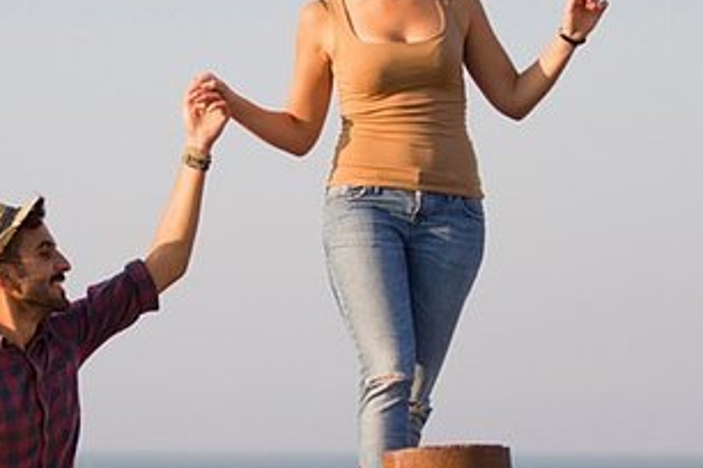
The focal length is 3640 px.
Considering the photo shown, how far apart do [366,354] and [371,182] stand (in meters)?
0.53

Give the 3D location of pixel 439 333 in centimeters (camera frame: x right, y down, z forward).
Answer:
(27, 31, 1114)

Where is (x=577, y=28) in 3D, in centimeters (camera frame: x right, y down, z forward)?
(71, -64, 1144)

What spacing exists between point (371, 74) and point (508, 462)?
2303 mm

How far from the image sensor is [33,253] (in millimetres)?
10261

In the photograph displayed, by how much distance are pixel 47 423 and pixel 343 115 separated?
1.69m

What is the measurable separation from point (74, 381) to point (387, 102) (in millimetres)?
1417

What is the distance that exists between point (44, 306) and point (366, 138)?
1357 millimetres

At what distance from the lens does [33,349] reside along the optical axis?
10.2 metres

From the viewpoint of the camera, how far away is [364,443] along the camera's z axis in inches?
426

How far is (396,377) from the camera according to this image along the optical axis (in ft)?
35.5

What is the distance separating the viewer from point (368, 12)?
36.8 ft

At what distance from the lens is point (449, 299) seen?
11.1m

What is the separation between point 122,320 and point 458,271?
1120 mm

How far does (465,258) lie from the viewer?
441 inches

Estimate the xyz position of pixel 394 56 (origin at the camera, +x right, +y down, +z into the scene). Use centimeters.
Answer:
(13, -54, 1106)

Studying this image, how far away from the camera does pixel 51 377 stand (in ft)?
33.6

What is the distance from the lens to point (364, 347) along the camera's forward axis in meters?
11.0
